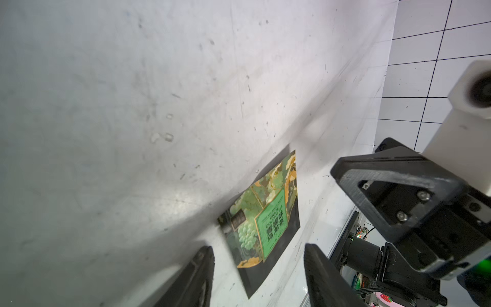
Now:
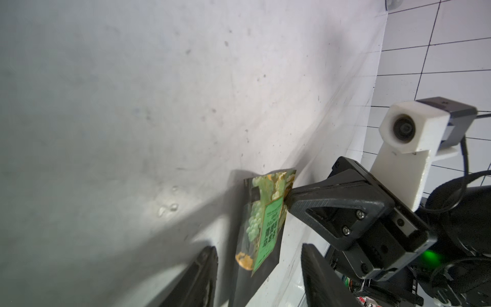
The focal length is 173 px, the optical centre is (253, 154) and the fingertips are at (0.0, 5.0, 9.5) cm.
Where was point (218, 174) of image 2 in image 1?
[217, 116]
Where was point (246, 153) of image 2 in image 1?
[248, 102]
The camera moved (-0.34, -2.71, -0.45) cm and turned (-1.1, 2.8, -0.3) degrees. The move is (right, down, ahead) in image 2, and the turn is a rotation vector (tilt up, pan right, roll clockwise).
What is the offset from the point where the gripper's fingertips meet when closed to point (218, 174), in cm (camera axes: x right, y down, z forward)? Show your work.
In image 1: (217, 116)
Lens distortion: small
Corrected for the turn = (217, 116) rotated by (1.1, -2.8, 0.3) degrees = (208, 112)
Parallax in y = 112 - 174 = -62 px
Pixels from centre = 112 - 154 = -42 px
Depth = (focal length * move down - pixels from centre * move ahead) / parallax = (173 * (-2.71) - (-42) * (-0.45)) / (-62) = (-468.83 - 18.9) / (-62) = -487.73 / (-62) = 7.9 cm
Right of the camera = (x - centre x) * depth / focal length = (218 - 253) * 7.9 / 173 = -1.6 cm
Down from the camera = (y - centre y) * depth / focal length = (174 - 154) * 7.9 / 173 = 0.9 cm
From the fingertips = (right, down, depth) - fingertips = (-1.6, 0.9, 7.9) - (0.0, 5.0, 9.5) = (-1.6, -4.1, -1.6) cm
Between the fingers? no
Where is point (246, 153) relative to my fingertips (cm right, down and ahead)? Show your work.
In image 1: (248, 102)
Lens distortion: small
Corrected for the turn = (248, 102) rotated by (1.1, -2.8, 0.3) degrees = (240, 98)
Parallax in y = 98 - 153 = -55 px
Pixels from centre = 98 - 154 = -56 px
Depth = (focal length * move down - pixels from centre * move ahead) / parallax = (173 * (-2.71) - (-56) * (-0.45)) / (-55) = (-468.83 - 25.2) / (-55) = -494.03 / (-55) = 9.0 cm
Right of the camera = (x - centre x) * depth / focal length = (246 - 253) * 9.0 / 173 = -0.4 cm
Down from the camera = (y - centre y) * depth / focal length = (153 - 154) * 9.0 / 173 = -0.1 cm
From the fingertips = (right, down, depth) - fingertips = (-0.4, -0.1, 9.0) - (0.0, 5.0, 9.5) = (-0.4, -5.1, -0.5) cm
Between the fingers? no
